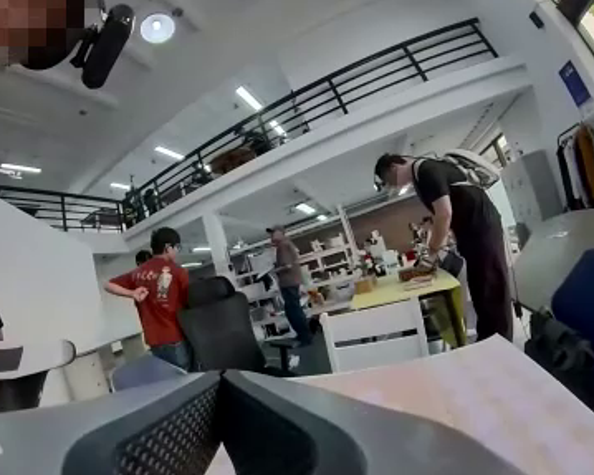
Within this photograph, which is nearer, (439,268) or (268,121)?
(439,268)

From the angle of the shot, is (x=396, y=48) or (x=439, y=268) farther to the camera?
(x=396, y=48)

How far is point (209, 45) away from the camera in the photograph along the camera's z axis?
408.5 cm

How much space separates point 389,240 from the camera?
7439mm

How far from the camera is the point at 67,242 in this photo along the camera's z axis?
229.1 cm

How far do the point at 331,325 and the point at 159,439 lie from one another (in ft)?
3.118

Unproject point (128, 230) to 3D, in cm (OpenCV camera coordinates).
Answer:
(-347.1, -17.3, 437.9)

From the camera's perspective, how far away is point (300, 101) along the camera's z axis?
4000 mm

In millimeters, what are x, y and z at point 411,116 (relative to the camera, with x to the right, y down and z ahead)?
(1592, -1602, 3232)

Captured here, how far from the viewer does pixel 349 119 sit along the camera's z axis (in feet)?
11.011

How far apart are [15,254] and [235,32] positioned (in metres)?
5.202

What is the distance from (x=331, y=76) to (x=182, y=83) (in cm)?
310.0

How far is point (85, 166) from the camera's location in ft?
17.091

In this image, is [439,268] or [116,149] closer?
[439,268]

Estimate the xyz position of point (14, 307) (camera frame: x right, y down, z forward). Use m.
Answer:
(-2.698, 0.681, 1.369)

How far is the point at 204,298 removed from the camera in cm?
155.0

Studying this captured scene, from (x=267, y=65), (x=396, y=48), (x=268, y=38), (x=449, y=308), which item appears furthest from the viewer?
(x=267, y=65)

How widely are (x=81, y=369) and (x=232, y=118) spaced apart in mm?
6408

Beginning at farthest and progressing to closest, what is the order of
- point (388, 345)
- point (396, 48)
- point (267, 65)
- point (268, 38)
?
point (267, 65), point (268, 38), point (396, 48), point (388, 345)

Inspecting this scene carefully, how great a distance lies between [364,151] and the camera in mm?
3844

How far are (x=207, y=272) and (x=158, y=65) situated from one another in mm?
5310

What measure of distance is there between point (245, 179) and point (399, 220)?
204.70 inches

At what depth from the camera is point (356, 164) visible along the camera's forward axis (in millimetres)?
4485
